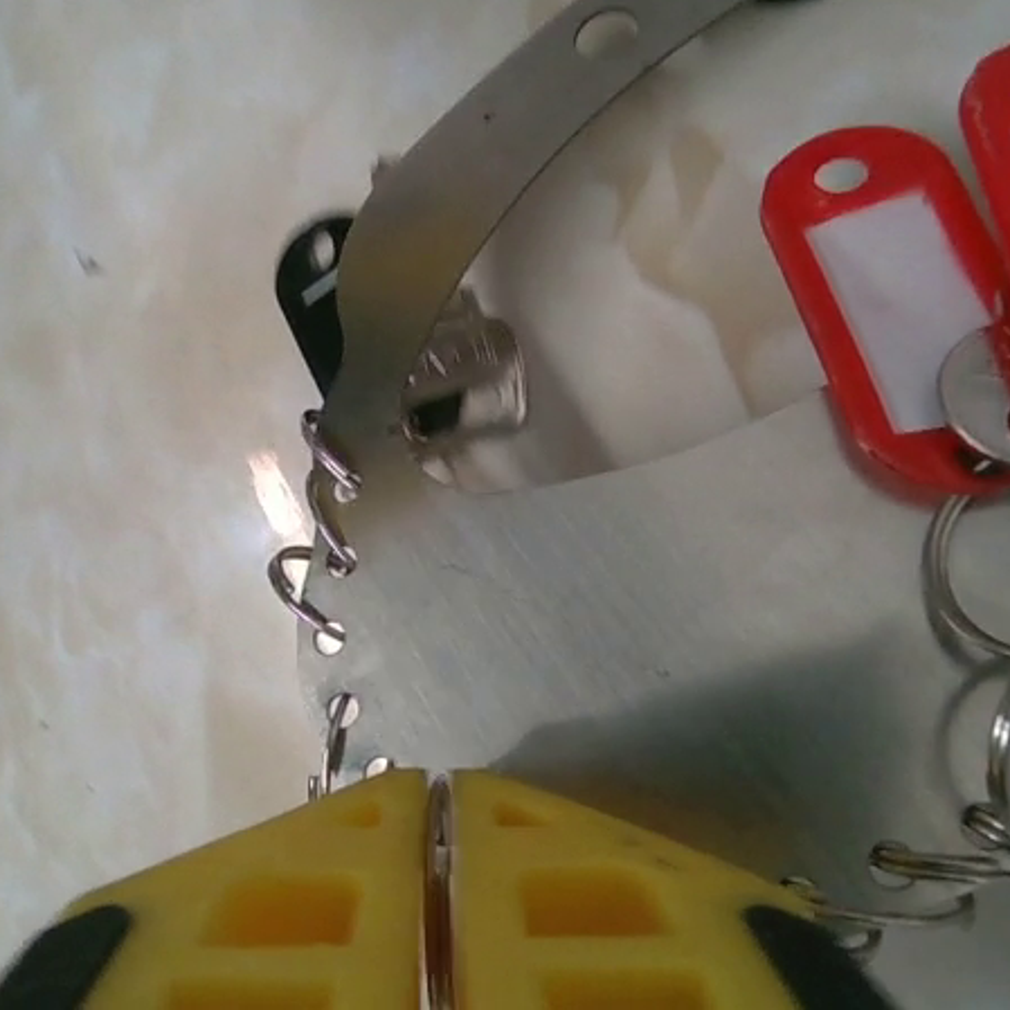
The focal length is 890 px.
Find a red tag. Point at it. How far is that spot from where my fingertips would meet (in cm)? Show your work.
Where the fingertips would meet: at (442, 814), depth ≈ 9.3 cm
Red tag: at (889, 257), depth ≈ 9.9 cm
Ahead = object depth - fingertip depth = 9.9 - 9.3 = 0.6 cm
Right of the fingertips ≈ 5.0 cm
Down from the fingertips ≈ -6.0 cm
Straight-line distance = sqrt(ahead^2 + right^2 + down^2) = sqrt(0.6^2 + 5.0^2 + (-6.0)^2) = 7.8 cm
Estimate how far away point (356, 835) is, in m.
0.07
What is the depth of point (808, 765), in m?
0.10
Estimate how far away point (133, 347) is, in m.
0.17
